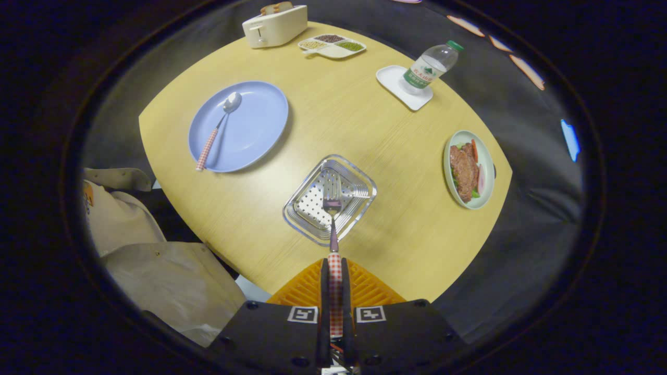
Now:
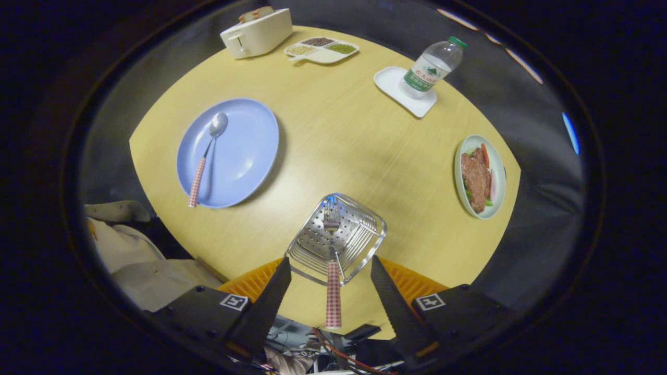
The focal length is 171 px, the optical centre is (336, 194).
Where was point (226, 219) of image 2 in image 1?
[229, 185]
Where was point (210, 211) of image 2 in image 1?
[214, 177]
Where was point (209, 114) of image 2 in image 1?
[225, 93]
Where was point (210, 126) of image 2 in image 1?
[225, 103]
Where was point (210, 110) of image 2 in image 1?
[227, 89]
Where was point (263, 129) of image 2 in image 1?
[274, 109]
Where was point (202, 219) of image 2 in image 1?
[205, 185]
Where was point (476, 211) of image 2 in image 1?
[463, 200]
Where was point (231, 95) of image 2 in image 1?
[246, 79]
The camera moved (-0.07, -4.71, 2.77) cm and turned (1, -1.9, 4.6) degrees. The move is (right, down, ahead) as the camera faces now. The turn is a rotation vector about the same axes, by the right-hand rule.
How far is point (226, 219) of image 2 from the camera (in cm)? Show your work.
Same point in image 1: (229, 185)
Lens distortion: too large to triangulate
Depth ≈ 26.3 cm
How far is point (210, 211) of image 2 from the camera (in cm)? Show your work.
Same point in image 1: (214, 177)
Lens distortion: too large to triangulate
Depth ≈ 25.9 cm
